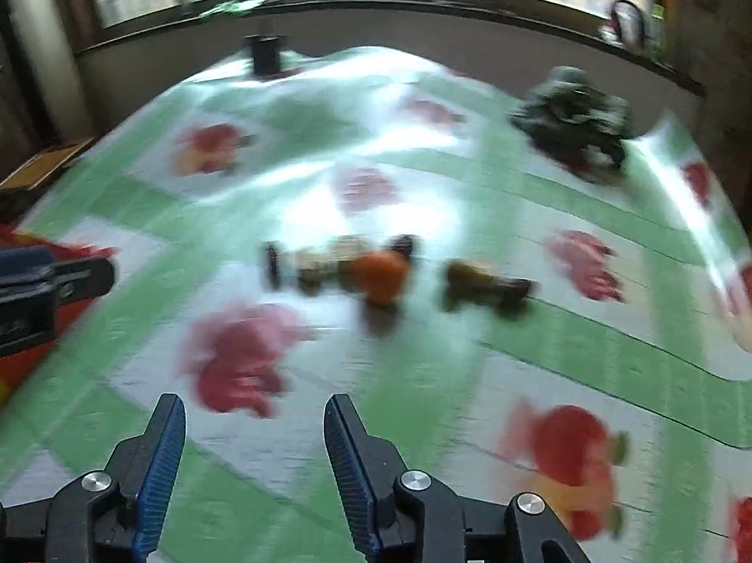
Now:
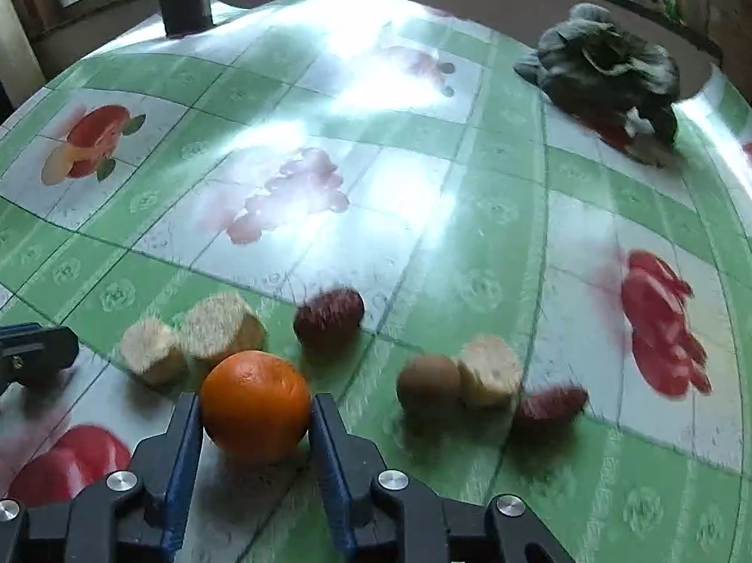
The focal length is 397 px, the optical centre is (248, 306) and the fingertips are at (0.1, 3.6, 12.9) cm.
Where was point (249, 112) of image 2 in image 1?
[326, 141]
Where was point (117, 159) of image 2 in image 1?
[237, 164]
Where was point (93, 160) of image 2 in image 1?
[217, 162]
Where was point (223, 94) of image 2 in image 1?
[306, 126]
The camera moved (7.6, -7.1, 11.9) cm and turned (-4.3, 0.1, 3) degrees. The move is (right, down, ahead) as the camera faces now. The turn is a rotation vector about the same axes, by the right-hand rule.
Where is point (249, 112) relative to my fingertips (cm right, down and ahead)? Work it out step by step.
Match in image 1: (326, 141)
Lens distortion: too large to triangulate
Depth: about 28.1 cm
Right of the camera: about 0.1 cm
Down from the camera: about -15.0 cm
From the fingertips = (right, down, depth) - fingertips = (0.1, -15.0, 28.1) - (0.1, 3.6, 12.9) = (0.0, -18.6, 15.2) cm
Between the fingers? no
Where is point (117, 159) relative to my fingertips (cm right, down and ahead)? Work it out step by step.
Match in image 1: (237, 164)
Lens distortion: too large to triangulate
Depth: about 27.8 cm
Right of the camera: about -10.0 cm
Down from the camera: about -11.3 cm
From the fingertips = (right, down, depth) - fingertips = (-10.0, -11.3, 27.8) - (0.1, 3.6, 12.9) = (-10.1, -14.9, 14.9) cm
Between the fingers? no
